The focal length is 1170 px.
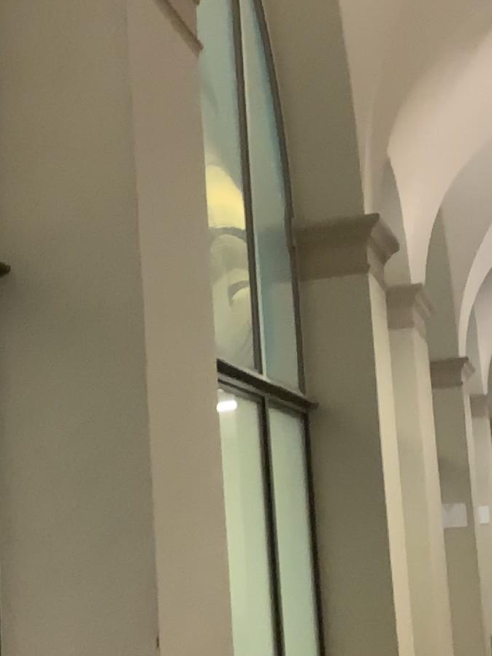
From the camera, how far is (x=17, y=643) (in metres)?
2.26

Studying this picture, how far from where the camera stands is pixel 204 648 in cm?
249

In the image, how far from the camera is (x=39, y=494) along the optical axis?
7.52ft

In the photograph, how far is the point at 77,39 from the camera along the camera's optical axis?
2.43m

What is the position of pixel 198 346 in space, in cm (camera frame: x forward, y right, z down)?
(251, -10, 4)

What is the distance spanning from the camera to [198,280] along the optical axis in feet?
8.14

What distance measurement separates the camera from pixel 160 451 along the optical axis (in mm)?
2271

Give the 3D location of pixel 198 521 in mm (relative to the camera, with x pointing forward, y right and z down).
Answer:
(2497, -103, 418)

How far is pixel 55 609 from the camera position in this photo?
2.25 meters

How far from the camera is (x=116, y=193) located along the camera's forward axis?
92.9 inches

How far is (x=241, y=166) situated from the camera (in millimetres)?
4706
